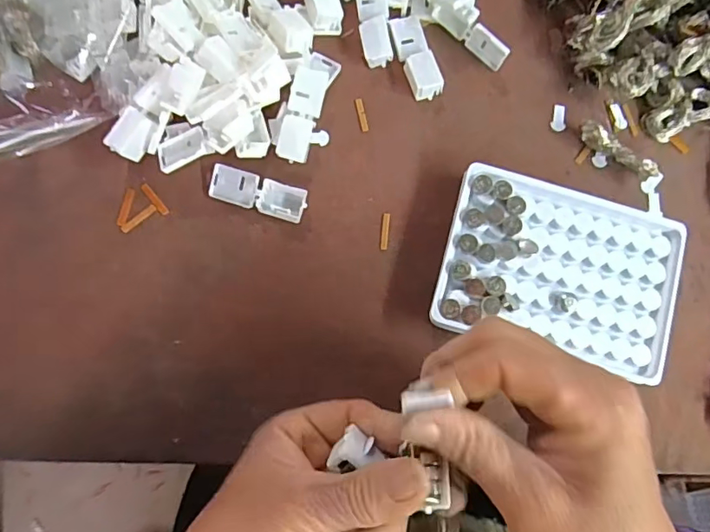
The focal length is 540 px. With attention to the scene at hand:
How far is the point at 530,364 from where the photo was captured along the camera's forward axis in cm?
19.2

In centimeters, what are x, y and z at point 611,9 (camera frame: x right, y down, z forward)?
(15.6, -15.6, 31.9)

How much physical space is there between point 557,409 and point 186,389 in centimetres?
19.6

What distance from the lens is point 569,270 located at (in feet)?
0.974

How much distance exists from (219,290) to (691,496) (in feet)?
2.934

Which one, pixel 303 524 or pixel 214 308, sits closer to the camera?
pixel 303 524

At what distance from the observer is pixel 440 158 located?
328 mm

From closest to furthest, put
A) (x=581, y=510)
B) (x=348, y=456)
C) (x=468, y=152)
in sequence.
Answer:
(x=581, y=510) < (x=348, y=456) < (x=468, y=152)

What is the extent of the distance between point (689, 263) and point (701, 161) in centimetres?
6.8

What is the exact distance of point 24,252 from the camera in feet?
1.011

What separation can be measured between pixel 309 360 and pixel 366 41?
194mm

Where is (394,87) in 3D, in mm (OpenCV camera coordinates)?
(25, -112, 336)

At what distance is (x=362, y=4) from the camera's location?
336mm

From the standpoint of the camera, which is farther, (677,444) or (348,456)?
(677,444)

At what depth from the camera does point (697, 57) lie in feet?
1.049

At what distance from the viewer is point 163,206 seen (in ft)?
1.035

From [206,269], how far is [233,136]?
7.6 centimetres

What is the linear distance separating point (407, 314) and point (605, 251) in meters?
0.118

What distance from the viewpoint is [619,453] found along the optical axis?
18.2 centimetres

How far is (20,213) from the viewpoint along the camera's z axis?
12.23 inches

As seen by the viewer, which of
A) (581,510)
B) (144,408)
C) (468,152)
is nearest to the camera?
(581,510)

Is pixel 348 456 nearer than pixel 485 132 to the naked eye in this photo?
Yes

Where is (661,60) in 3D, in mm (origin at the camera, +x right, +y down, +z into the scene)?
(190, -128, 324)
